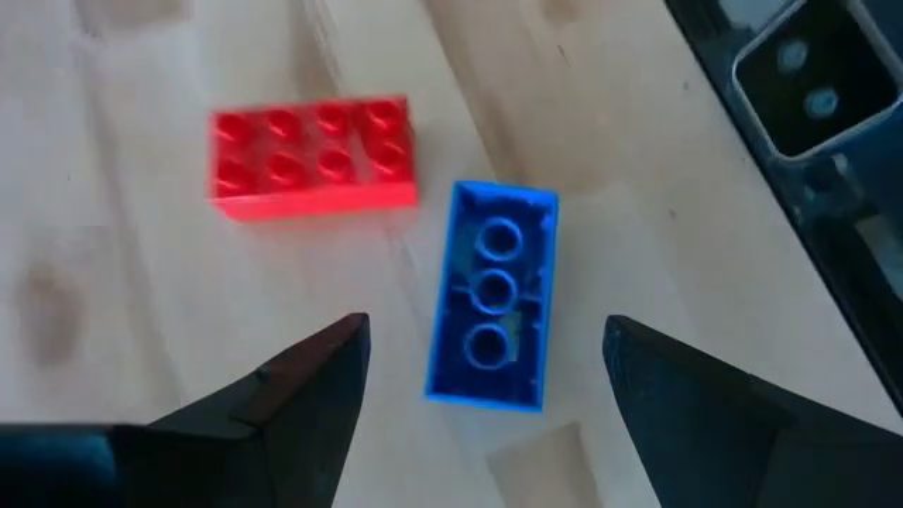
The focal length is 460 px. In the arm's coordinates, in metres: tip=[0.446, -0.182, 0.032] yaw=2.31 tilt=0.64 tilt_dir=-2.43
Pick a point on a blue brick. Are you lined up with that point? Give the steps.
Blue brick: pixel (493, 294)
Going straight down, the gripper lands at: (488, 348)
Gap right in the picture ~ 0.002 m
Gap up in the picture ~ 0.016 m
Picture right, in the arm's axes = (cos(yaw), sin(yaw)) = (cos(2.31), sin(2.31)) = (-0.674, 0.739)
Picture up, in the arm's axes = (-sin(yaw), cos(yaw)) = (-0.739, -0.674)
Move = gap right * picture right + gap up * picture up = 0.002 * (-0.674, 0.739) + 0.016 * (-0.739, -0.674) = (-0.013, -0.009) m
Goal = tip + move = (0.446, -0.182) + (-0.013, -0.009) = (0.433, -0.191) m
Distance to move = sqrt((-0.013)**2 + (-0.009)**2) = 0.016 m
Lined up (within 0.02 m)? 0.016 < 0.02, so yes
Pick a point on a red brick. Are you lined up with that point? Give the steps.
Red brick: pixel (313, 155)
Going straight down, the gripper lands at: (488, 348)
Gap right in the picture ~ -0.054 m
Gap up in the picture ~ 0.060 m
Picture right, in the arm's axes = (cos(yaw), sin(yaw)) = (cos(2.31), sin(2.31)) = (-0.674, 0.739)
Picture up, in the arm's axes = (-sin(yaw), cos(yaw)) = (-0.739, -0.674)
Move = gap right * picture right + gap up * picture up = -0.054 * (-0.674, 0.739) + 0.060 * (-0.739, -0.674) = (-0.008, -0.080) m
Goal = tip + move = (0.446, -0.182) + (-0.008, -0.080) = (0.438, -0.262) m
Distance to move = sqrt((-0.008)**2 + (-0.080)**2) = 0.080 m
Lined up (within 0.02 m)? 0.080 >= 0.02, so no
